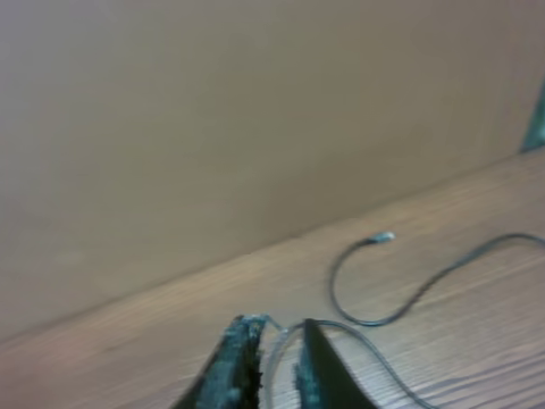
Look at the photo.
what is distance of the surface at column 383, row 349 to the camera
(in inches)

Somewhere near 17 in.

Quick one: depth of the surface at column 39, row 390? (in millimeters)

Roughly 502 mm.

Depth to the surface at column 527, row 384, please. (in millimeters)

Approximately 367 mm.

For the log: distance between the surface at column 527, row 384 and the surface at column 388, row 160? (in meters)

About 0.30 m, straight-line.

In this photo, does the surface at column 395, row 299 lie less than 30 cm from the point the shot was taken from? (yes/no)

No

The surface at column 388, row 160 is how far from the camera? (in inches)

20 in from the camera.

